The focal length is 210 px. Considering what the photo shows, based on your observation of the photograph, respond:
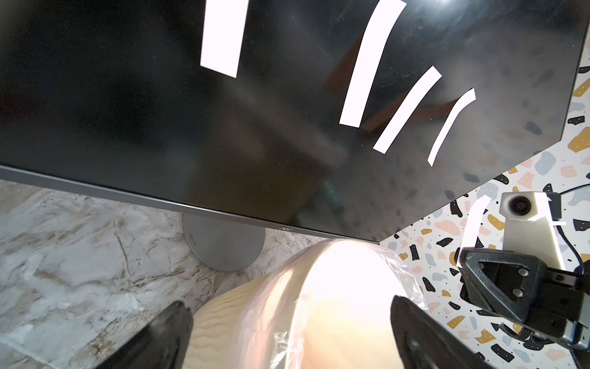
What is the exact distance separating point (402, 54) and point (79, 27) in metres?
0.200

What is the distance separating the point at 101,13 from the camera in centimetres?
10.3

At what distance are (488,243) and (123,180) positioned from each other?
862 millimetres

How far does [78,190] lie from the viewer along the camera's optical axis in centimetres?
17.7

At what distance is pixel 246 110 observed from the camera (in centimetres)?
16.2

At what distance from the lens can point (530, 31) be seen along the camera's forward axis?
0.559 feet

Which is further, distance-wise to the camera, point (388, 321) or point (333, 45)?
point (388, 321)

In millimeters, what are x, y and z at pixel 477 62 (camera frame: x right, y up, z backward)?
(162, 106, -180)

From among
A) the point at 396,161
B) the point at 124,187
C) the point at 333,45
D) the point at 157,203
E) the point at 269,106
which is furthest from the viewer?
the point at 396,161

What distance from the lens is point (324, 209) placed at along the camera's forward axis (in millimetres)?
313

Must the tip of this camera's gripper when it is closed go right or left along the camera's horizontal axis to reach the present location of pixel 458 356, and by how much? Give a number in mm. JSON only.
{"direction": "right", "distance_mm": 48}

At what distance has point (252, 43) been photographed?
12.8 centimetres

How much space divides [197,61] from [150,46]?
2.5 cm

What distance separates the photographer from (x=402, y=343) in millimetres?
85

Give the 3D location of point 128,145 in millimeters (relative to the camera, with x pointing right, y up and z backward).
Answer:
(-126, 33, -160)

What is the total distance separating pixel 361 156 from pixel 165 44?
0.199m

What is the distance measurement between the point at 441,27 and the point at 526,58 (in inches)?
4.59

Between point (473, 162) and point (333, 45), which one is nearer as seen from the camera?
point (333, 45)

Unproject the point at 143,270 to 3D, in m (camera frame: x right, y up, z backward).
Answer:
(-0.244, -0.121, -0.338)

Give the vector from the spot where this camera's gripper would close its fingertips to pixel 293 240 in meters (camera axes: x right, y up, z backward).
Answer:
(0.003, -0.082, -0.499)

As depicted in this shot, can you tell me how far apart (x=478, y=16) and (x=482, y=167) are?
0.271 meters

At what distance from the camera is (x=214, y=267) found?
1.342ft

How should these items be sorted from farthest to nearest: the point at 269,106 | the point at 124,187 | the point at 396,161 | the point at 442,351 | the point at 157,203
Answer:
1. the point at 396,161
2. the point at 157,203
3. the point at 124,187
4. the point at 269,106
5. the point at 442,351

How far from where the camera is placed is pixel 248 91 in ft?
0.495

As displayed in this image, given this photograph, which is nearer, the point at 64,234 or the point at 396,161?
the point at 396,161

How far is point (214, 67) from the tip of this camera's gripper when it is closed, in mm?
126

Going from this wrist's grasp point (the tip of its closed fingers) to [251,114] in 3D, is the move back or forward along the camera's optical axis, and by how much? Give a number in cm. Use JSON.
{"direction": "forward", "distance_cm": 7.0}
